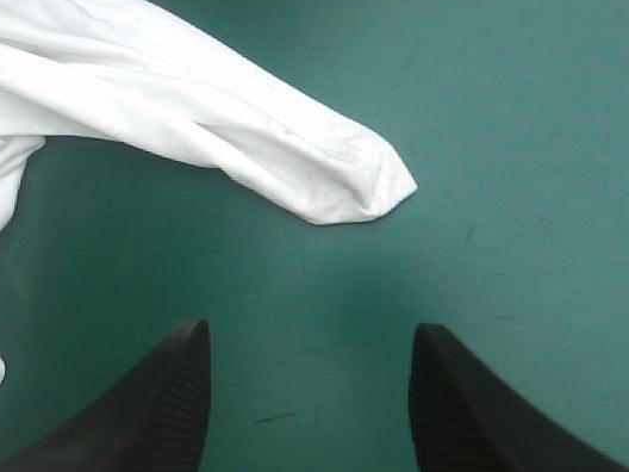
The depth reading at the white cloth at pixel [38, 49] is 14in.
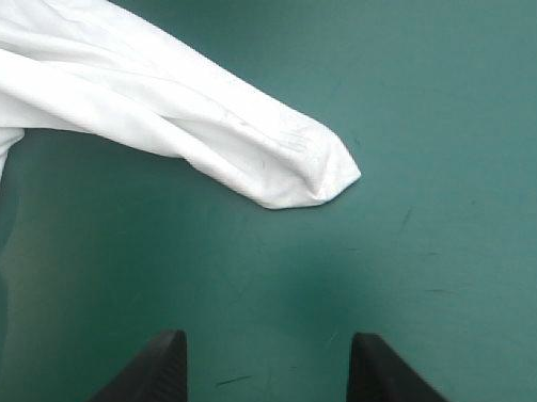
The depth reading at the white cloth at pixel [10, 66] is 13in.
